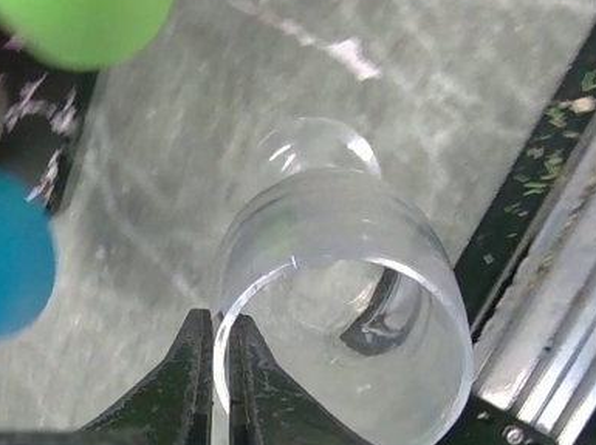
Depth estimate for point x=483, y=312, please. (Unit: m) 0.417 meters
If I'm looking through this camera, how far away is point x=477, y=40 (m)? 0.411 meters
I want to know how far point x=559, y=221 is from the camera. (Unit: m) 0.413 meters
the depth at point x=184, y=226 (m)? 0.401 meters
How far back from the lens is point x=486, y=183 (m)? 0.411 meters
